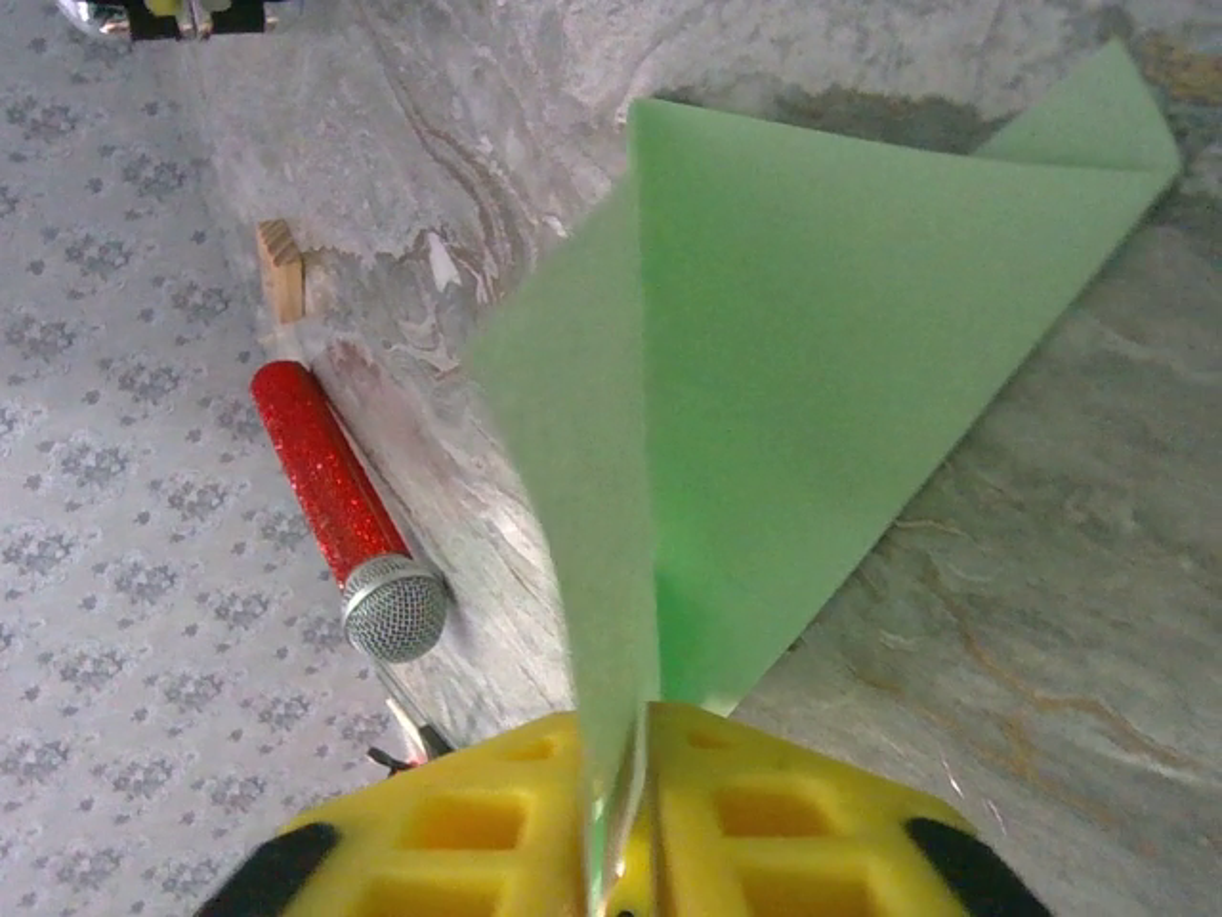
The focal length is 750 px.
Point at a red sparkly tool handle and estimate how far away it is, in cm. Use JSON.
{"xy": [350, 520], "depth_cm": 38.9}
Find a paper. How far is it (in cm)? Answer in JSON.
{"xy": [739, 367], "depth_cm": 12.0}
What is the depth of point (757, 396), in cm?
12.0
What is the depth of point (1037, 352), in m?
0.084
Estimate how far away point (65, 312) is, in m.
0.634
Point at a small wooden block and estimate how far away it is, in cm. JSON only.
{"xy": [281, 266], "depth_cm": 39.3}
